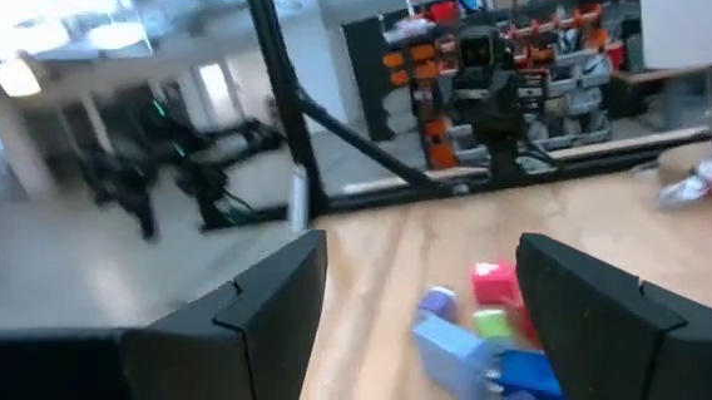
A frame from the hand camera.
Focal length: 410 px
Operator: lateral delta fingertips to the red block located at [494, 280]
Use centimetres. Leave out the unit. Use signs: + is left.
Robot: -10.3
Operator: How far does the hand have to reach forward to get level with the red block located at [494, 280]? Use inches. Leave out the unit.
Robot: 9.7
